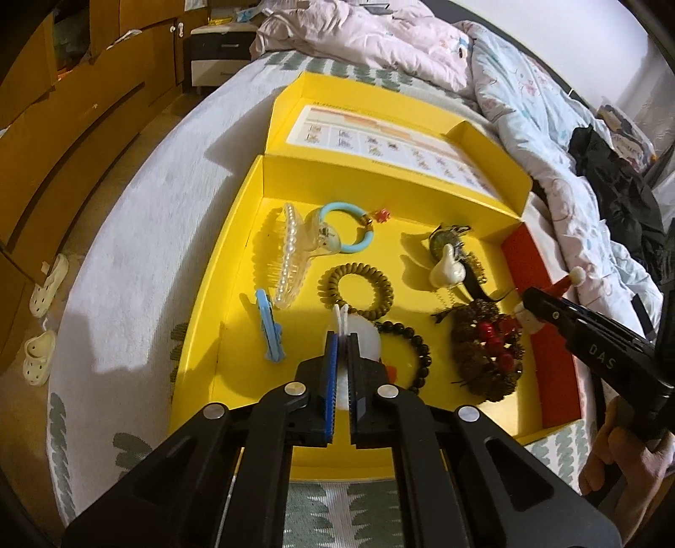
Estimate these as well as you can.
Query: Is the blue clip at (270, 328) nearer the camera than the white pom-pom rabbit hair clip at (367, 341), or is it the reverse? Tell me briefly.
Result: The white pom-pom rabbit hair clip is nearer.
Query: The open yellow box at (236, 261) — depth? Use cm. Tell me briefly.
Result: I'd estimate 20.3 centimetres.
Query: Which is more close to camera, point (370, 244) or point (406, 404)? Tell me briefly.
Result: point (406, 404)
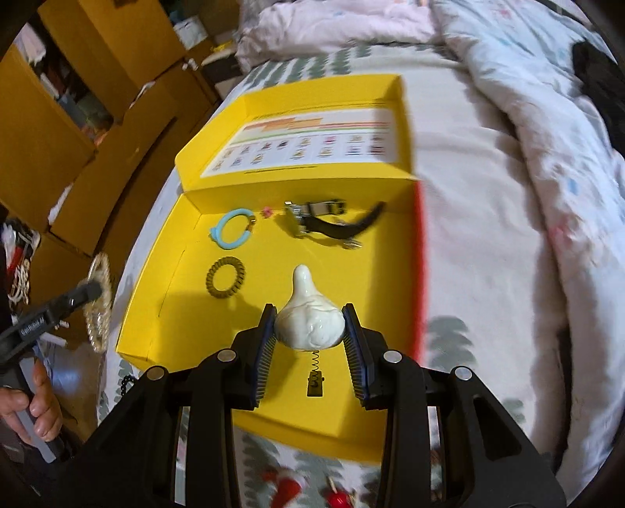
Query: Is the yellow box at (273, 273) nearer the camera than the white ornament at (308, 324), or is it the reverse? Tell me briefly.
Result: The white ornament is nearer.
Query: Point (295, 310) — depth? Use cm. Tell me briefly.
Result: I'd estimate 10.3 centimetres.
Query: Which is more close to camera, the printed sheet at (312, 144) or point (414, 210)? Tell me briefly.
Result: point (414, 210)
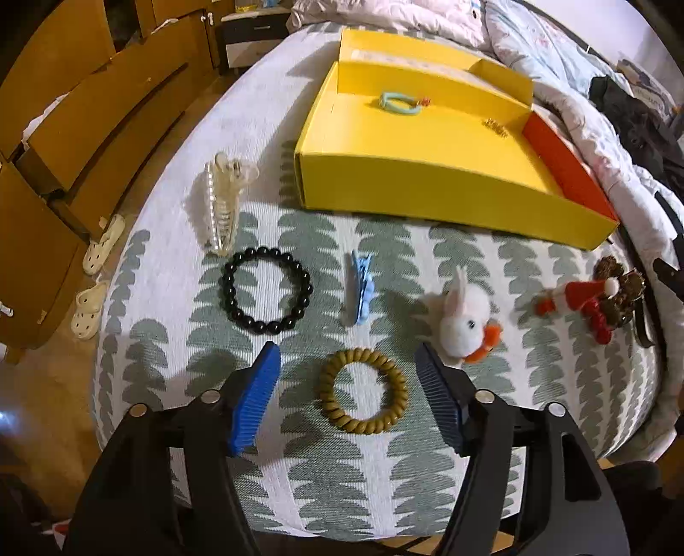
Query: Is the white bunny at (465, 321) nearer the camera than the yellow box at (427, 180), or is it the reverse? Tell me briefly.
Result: The white bunny is nearer.
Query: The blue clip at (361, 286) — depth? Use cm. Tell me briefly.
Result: I'd estimate 17.9 centimetres.
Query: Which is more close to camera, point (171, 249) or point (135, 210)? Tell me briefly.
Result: point (171, 249)
